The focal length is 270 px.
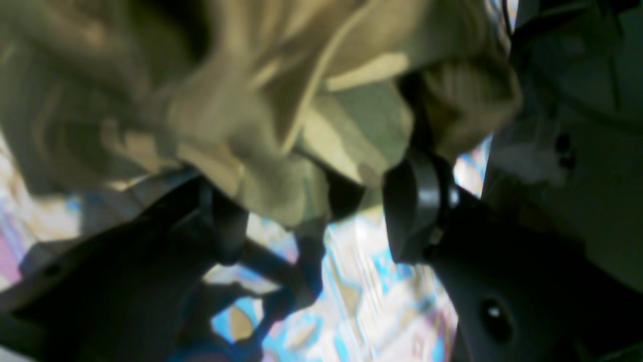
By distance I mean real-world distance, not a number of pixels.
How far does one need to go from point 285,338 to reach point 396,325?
68 millimetres

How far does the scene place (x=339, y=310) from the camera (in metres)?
0.13

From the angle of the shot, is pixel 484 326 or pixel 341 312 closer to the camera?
pixel 484 326

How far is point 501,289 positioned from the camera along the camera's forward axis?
0.06 meters

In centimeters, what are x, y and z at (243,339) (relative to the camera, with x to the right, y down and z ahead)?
(-3.4, 6.4, 11.2)

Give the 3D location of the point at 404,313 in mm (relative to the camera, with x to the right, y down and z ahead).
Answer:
(45, 75, 158)

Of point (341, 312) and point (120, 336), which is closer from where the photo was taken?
point (120, 336)

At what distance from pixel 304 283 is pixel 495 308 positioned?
0.08m

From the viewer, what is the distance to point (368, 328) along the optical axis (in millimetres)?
144

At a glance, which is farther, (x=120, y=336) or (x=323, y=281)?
(x=323, y=281)

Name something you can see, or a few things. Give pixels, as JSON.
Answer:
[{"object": "T-shirt", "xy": [282, 125]}]

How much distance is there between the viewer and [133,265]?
0.06 meters

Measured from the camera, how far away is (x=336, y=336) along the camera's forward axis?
13.4 cm

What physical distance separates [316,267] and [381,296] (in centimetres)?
4.6

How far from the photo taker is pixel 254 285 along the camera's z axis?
11.3 cm

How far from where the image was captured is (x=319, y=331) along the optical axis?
0.13m

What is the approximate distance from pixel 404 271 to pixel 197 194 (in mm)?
122

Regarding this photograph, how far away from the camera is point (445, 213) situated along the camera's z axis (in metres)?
0.07
